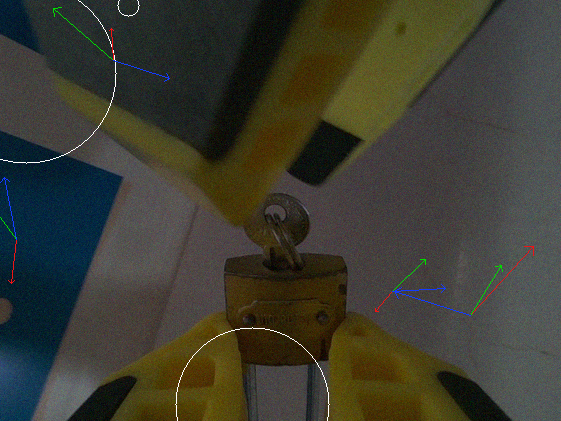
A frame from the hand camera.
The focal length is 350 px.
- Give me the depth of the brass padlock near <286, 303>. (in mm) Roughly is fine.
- The camera is 79mm from the brass padlock near <286, 303>.
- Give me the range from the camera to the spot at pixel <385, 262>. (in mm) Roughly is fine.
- 255mm or so.
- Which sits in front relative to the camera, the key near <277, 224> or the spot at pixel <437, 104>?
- The nearer one is the key near <277, 224>.
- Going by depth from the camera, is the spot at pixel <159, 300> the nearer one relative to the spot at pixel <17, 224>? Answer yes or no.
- No
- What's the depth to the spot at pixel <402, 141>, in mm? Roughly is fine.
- That's 282mm.
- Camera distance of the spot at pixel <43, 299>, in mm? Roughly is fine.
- Roughly 477mm.
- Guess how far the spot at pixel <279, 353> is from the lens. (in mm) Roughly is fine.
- Somewhere near 82mm.
